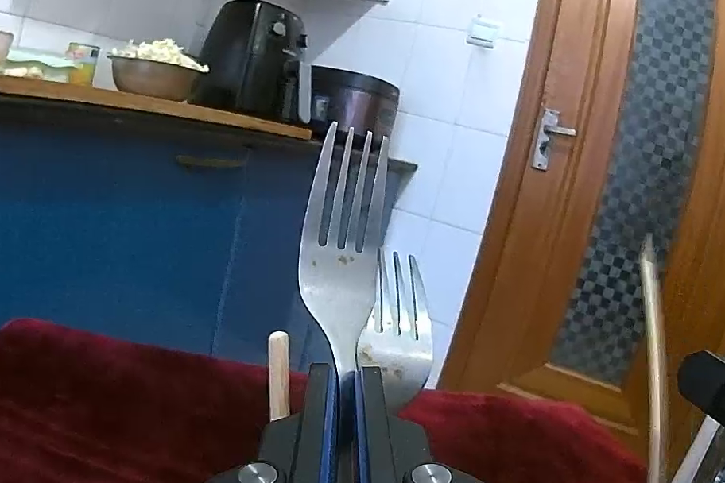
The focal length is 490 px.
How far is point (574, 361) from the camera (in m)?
1.333
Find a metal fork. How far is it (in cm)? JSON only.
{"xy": [393, 344], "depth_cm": 13.5}
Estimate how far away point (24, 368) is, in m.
0.297
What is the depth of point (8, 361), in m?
0.297
